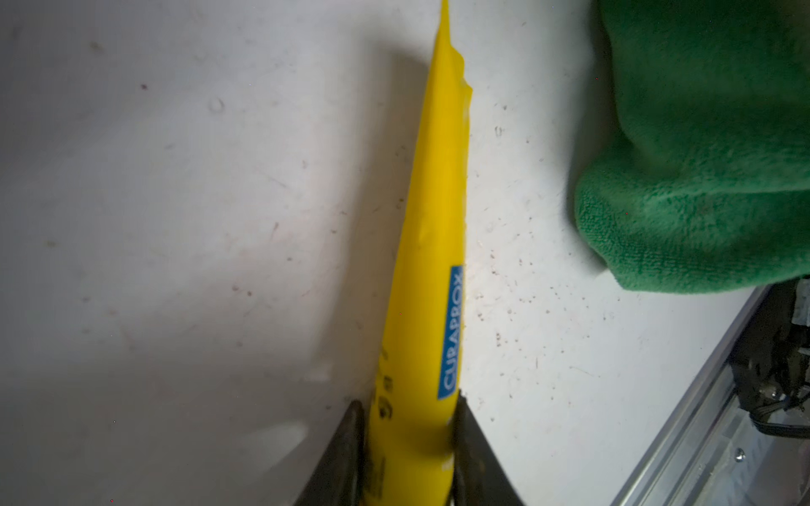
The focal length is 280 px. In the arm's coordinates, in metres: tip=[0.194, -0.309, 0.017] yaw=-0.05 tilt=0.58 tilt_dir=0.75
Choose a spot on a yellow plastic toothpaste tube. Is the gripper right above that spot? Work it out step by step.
Yellow plastic toothpaste tube: at (409, 438)
Spot straight below the gripper: (403, 408)
Error right in the picture ~ -0.006 m, ignoring height (the point only appears right of the landing spot because of the viewpoint)
Error up in the picture ~ 0.005 m, ignoring height (the point only appears below the landing spot because of the viewpoint)
Picture right, in the arm's axes = (cos(yaw), sin(yaw)) = (cos(-0.05), sin(-0.05)) = (0.999, -0.050)
Picture up, in the arm's axes = (-sin(yaw), cos(yaw)) = (0.050, 0.999)
Move = error right * picture right + error up * picture up = -0.006 * (0.999, -0.050) + 0.005 * (0.050, 0.999) = (-0.006, 0.005) m
New position = tip + move = (0.194, -0.309) + (-0.006, 0.005) = (0.188, -0.304) m
Distance to move = sqrt((-0.006)**2 + 0.005**2) = 0.008 m
Lined up (within 0.02 m)? 0.008 < 0.02, so yes
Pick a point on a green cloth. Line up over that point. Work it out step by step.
Green cloth: at (693, 195)
Spot straight below the gripper: (403, 408)
Error right in the picture ~ 0.094 m
Error up in the picture ~ 0.067 m
Picture right, in the arm's axes = (cos(yaw), sin(yaw)) = (cos(-0.05), sin(-0.05)) = (0.999, -0.050)
Picture up, in the arm's axes = (-sin(yaw), cos(yaw)) = (0.050, 0.999)
Move = error right * picture right + error up * picture up = 0.094 * (0.999, -0.050) + 0.067 * (0.050, 0.999) = (0.097, 0.062) m
New position = tip + move = (0.194, -0.309) + (0.097, 0.062) = (0.291, -0.247) m
Distance to move = sqrt(0.097**2 + 0.062**2) = 0.115 m
Lined up before moving (within 0.02 m)? 0.115 >= 0.02, so no
